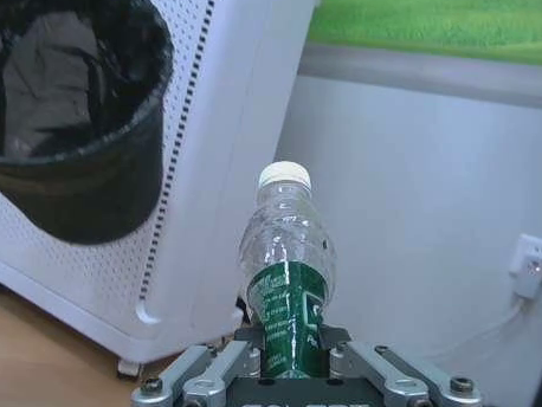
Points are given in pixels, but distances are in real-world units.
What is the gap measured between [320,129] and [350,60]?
18.3cm

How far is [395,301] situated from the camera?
108.3cm

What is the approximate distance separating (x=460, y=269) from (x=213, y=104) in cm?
64.8

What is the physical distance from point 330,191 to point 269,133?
0.309 m

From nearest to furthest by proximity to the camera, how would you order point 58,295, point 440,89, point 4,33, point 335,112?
point 4,33
point 58,295
point 440,89
point 335,112

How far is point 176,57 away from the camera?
2.476ft

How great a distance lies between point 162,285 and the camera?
0.778 meters

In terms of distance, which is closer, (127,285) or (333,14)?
(127,285)

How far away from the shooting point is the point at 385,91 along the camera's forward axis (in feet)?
3.702

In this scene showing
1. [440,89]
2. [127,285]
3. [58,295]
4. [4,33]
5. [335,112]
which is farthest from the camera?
[335,112]

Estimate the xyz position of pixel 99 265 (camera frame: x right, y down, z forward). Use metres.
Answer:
(-0.306, 0.112, 0.819)

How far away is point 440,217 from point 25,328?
0.916 m

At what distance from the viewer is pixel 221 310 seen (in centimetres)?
96.9

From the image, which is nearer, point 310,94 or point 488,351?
point 488,351

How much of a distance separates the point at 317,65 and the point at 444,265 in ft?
1.945

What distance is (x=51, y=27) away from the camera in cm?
48.0

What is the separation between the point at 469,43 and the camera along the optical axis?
104.1cm

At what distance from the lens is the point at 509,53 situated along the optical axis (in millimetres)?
1000

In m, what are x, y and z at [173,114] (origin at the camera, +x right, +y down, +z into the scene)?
(-0.157, -0.143, 0.752)

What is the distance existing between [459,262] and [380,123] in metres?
0.373

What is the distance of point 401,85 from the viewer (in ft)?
3.640

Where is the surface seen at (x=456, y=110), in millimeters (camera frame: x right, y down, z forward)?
(411, -205, 1045)

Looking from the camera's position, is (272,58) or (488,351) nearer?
(272,58)
